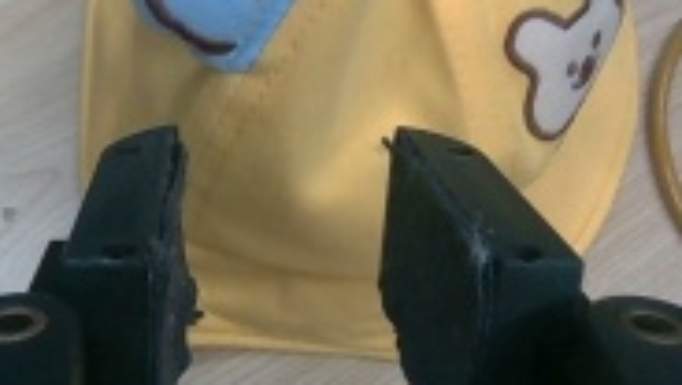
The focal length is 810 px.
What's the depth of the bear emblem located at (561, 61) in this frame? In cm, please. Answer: around 21.2 cm
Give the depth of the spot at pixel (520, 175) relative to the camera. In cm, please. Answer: around 21.7 cm
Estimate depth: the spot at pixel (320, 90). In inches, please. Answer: around 7.2 in
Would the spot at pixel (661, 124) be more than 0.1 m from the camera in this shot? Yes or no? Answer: yes
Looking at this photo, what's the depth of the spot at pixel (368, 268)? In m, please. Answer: around 0.214 m
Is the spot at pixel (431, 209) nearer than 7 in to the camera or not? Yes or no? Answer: yes
